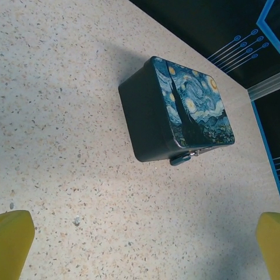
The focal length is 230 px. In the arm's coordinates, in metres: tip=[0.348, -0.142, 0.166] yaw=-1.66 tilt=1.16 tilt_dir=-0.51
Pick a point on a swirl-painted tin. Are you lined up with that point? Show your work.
Swirl-painted tin: at (188, 111)
Going straight down, the gripper lands at: (20, 244)
Offset right in the image ≈ 0.146 m
Offset up in the image ≈ 0.173 m
Image right, in the arm's axes = (cos(yaw), sin(yaw)) = (cos(-1.66), sin(-1.66)) = (-0.089, -0.996)
Image up, in the arm's axes = (-sin(yaw), cos(yaw)) = (0.996, -0.089)
Move = offset right × image right + offset up × image up = 0.146 × (-0.089, -0.996) + 0.173 × (0.996, -0.089) = (0.159, -0.161) m
New position = tip + move = (0.348, -0.142) + (0.159, -0.161) = (0.507, -0.303) m
Length of the move = √(0.159² + (-0.161)²) = 0.226 m
Lined up (within 0.02 m)? 0.226 ≥ 0.02, so no
